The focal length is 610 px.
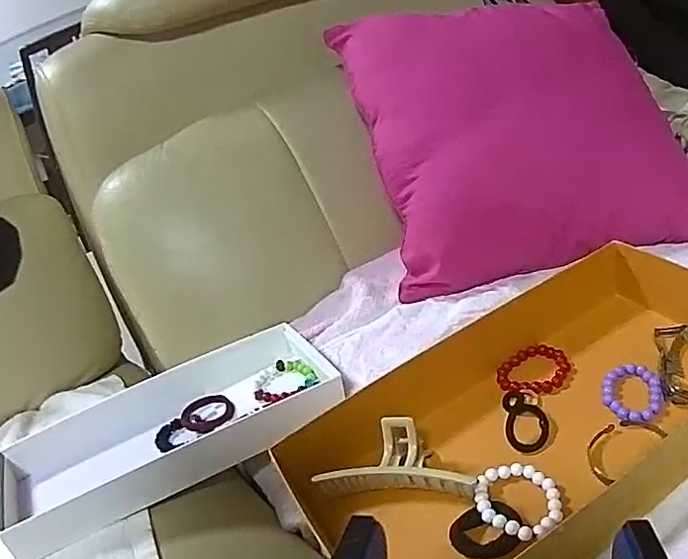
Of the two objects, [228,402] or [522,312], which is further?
[228,402]

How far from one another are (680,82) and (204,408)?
40.77 inches

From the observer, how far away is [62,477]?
1.796 ft

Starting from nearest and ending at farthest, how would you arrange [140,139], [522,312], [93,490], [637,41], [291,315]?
[93,490]
[522,312]
[291,315]
[140,139]
[637,41]

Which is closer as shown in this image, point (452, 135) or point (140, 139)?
point (452, 135)

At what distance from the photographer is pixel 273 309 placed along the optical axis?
0.691 meters

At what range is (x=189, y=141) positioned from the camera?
0.730m

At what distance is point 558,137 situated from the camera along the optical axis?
63.1 centimetres

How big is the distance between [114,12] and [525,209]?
0.616m

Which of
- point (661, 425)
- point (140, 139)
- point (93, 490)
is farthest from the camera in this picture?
point (140, 139)

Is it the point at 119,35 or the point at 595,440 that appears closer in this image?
the point at 595,440

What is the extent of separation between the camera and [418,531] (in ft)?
1.315

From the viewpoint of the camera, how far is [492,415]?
18.61 inches

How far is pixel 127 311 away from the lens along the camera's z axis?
73.8 centimetres

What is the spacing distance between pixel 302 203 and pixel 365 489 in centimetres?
37.0

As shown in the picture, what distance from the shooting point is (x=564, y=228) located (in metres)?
0.624

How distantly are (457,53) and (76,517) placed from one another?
2.009 feet

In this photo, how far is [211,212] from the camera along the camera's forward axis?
2.300 ft

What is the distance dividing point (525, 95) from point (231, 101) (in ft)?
1.245

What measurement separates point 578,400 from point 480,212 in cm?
24.2

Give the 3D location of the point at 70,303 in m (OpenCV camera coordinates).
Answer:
(-0.372, 0.019, 0.766)

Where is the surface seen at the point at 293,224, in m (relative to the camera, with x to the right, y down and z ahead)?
(-0.060, -0.064, 0.706)

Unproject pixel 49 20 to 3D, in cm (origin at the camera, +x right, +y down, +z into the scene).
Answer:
(-203.5, -174.7, 347.1)
